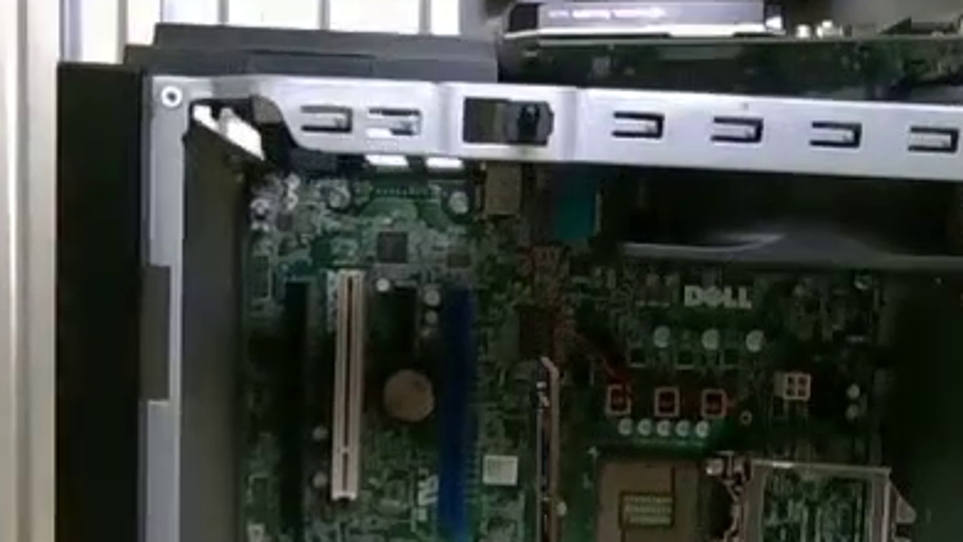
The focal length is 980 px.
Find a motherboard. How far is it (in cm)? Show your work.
Position in the image: (508, 405)
Edge pixels: (247, 439), (878, 439)
Size in the image = 878 - 247 = 631 px
Physical size ~ 24.6 cm
Depth = focal length * physical size / size in the image = 980 * 24.6 / 631 = 38.2 cm
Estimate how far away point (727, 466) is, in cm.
37.5
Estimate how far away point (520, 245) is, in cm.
37.4
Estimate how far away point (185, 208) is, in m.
0.230
